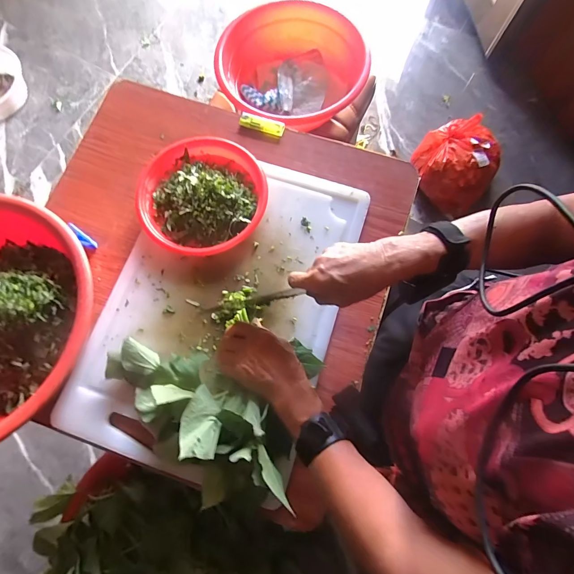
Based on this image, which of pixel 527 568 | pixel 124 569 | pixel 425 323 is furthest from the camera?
pixel 124 569

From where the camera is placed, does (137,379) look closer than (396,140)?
Yes

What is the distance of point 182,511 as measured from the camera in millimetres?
509

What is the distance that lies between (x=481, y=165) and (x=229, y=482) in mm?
1103

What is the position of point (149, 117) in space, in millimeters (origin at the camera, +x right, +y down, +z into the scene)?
(-254, -313, 613)

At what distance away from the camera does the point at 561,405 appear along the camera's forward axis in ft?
0.660

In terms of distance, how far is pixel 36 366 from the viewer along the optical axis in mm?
446

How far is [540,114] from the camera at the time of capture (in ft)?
4.365

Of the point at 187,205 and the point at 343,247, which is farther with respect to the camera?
the point at 187,205

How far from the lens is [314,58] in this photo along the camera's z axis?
846mm

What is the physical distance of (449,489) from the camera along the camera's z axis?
0.866 ft

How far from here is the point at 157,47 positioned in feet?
4.585

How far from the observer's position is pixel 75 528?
1.636 feet

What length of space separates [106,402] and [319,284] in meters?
0.347

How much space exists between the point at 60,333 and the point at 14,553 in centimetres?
77.3

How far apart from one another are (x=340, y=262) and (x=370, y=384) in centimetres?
16.3

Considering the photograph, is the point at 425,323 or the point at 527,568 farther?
the point at 425,323

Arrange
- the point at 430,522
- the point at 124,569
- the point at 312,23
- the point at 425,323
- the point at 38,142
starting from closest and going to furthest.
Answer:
the point at 430,522
the point at 425,323
the point at 124,569
the point at 312,23
the point at 38,142

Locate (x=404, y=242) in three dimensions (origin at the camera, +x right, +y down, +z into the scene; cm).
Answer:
(13.0, -4.9, 37.0)

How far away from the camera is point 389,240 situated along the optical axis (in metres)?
0.374

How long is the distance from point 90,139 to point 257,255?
381 millimetres

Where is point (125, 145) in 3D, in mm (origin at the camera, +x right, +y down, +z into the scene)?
(-287, -251, 590)

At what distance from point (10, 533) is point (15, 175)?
3.493 ft
